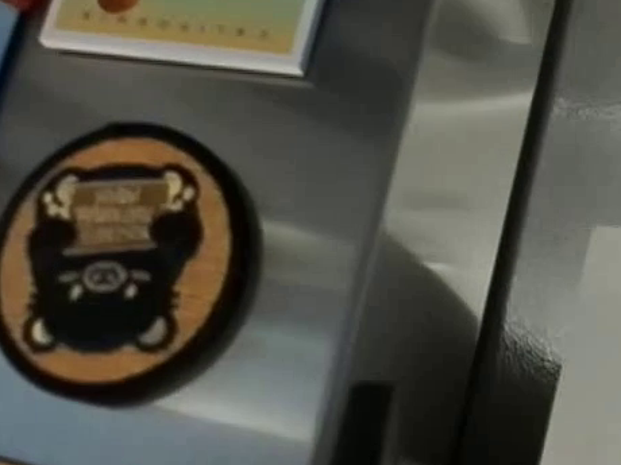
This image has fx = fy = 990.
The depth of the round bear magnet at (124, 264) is 8 inches.
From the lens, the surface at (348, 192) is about 8 inches away.
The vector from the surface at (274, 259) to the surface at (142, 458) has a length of 2 inches.
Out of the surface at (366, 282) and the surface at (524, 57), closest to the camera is the surface at (366, 282).
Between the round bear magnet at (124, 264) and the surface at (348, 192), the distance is 2 inches.
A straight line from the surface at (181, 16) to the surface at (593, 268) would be 4 inches long.
